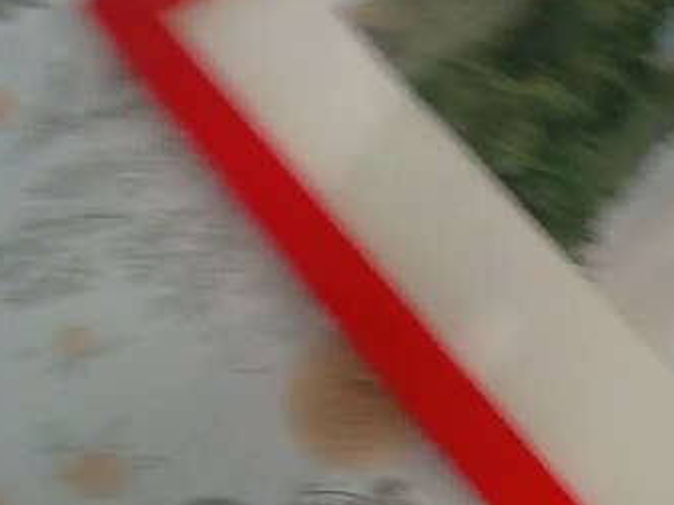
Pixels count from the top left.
(1) Which is farther from the spot the photo was taken from, point (59, 381) or point (37, 15)?
Solution: point (37, 15)
(2) Camera-wise, point (356, 223) or point (17, 41), which is closer?
Solution: point (356, 223)
(3) How far is point (508, 85) from me, looking through this camera? Measure in millimetres.
Solution: 288
(4) Point (508, 85) is how far from point (356, 223)? Measure in millimetres.
Solution: 69
(5) How far is point (390, 109) from me, looking through this camera? Measure in millimetres.
Solution: 295
(6) What's the range from the camera to point (195, 219)? Measure in millimetres.
Solution: 292
